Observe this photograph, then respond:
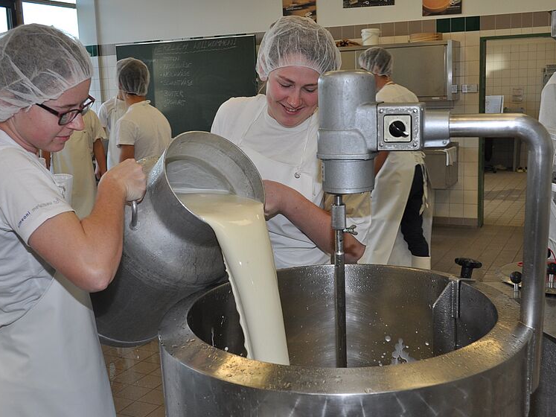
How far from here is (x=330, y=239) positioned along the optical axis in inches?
65.9

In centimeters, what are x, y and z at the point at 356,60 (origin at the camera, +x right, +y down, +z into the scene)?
(74, -140, 603)

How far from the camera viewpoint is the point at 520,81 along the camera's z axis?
31.6ft

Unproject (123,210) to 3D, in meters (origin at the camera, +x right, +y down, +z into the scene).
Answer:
(-0.30, 0.00, 1.21)

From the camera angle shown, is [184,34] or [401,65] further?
[184,34]

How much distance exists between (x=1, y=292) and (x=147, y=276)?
326 millimetres

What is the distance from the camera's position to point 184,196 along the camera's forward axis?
4.64ft

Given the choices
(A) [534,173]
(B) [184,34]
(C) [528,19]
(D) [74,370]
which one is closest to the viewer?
(A) [534,173]

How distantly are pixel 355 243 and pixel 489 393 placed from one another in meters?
0.86

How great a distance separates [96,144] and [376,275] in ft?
13.1

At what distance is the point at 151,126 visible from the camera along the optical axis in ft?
14.4

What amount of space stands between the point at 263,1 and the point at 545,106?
5030 mm

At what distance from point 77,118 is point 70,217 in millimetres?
292

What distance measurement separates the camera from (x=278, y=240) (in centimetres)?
186

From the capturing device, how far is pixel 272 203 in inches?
62.9

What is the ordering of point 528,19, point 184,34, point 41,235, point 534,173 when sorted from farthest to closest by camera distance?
1. point 184,34
2. point 528,19
3. point 41,235
4. point 534,173

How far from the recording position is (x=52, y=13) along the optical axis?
770 cm

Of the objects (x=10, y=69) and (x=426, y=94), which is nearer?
(x=10, y=69)

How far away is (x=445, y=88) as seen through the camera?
5.96m

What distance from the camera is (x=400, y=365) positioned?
901 mm

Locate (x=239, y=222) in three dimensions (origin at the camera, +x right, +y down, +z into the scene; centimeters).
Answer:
(-8, 3, 130)

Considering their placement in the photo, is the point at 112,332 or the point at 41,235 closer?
the point at 41,235

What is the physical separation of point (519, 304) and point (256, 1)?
619 cm
